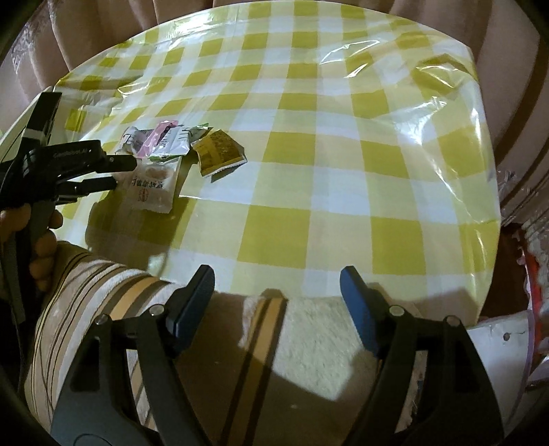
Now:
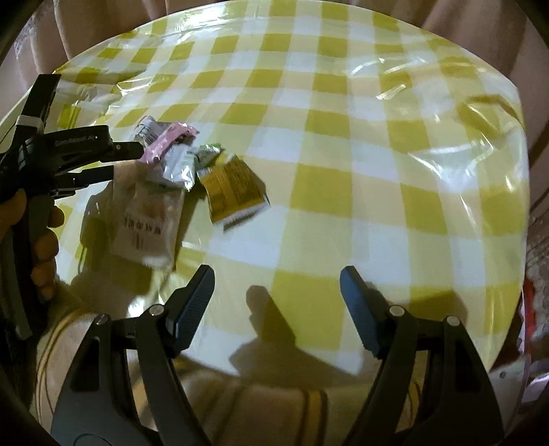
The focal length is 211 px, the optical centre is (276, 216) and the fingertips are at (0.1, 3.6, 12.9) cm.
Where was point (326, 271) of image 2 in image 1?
[291, 205]
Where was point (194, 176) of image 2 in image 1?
[188, 146]
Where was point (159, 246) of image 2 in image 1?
[161, 197]
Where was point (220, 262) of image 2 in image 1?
[208, 203]
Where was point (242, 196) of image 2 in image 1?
[225, 155]
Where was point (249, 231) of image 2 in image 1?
[231, 180]
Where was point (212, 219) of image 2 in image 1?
[202, 172]
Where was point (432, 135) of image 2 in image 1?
[391, 100]
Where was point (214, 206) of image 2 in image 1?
[203, 163]
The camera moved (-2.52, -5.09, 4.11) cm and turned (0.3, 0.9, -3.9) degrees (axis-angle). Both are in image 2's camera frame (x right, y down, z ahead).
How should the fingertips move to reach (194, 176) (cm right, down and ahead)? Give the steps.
Same point in image 1: (188, 146)
Lens distortion: too large to triangulate
Depth by eye ~ 17.8 cm
Right of the camera ~ -7.4 cm
Down from the camera ~ -3.6 cm
From the fingertips = (right, down, depth) - fingertips = (-7.4, -3.6, 17.8) - (0.1, 3.6, 12.9) = (-7.5, -7.2, 4.9) cm
Is that point where the fingertips would close? no
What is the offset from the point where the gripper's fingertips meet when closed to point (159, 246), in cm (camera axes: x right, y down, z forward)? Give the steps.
Same point in image 1: (161, 197)
Lens distortion: too large to triangulate
Depth by eye ~ 15.0 cm
Right of the camera ~ -9.4 cm
Down from the camera ~ 2.4 cm
From the fingertips = (right, down, depth) - fingertips = (-9.4, 2.4, 15.0) - (0.1, 3.6, 12.9) = (-9.5, -1.2, 2.1) cm
Is that point where the fingertips would close? no
